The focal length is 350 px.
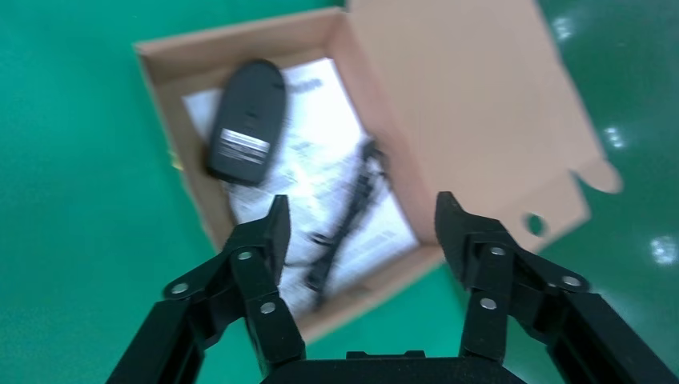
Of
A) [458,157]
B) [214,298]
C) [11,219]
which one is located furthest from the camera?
[458,157]

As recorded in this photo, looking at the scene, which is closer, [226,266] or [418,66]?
[226,266]

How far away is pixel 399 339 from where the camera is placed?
33.8cm

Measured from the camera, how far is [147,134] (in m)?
0.285

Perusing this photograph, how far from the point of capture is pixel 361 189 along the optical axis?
1.111ft

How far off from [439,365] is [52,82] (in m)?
0.334

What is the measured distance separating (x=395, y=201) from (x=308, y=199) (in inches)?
3.59

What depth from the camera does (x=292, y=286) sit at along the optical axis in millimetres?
299

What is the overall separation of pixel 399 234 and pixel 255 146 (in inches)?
6.42

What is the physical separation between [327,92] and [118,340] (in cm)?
27.2

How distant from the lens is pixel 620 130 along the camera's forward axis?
0.506 m

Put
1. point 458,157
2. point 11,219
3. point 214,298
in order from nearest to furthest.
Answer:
point 214,298
point 11,219
point 458,157

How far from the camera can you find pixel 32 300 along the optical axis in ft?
0.778

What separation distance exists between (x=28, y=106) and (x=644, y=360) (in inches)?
14.26

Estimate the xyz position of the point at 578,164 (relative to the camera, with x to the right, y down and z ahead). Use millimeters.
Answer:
(267, -36, 390)

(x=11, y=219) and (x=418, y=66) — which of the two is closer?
(x=11, y=219)

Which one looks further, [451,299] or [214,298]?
[451,299]

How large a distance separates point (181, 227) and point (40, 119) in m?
0.128

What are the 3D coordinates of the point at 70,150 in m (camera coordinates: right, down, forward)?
(-0.205, -0.034, 0.261)

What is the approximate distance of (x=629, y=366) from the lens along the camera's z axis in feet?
0.235

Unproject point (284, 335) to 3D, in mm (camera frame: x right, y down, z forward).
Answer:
(-13, 32, 80)

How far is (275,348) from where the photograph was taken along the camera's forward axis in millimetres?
77

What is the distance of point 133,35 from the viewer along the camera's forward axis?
294 mm
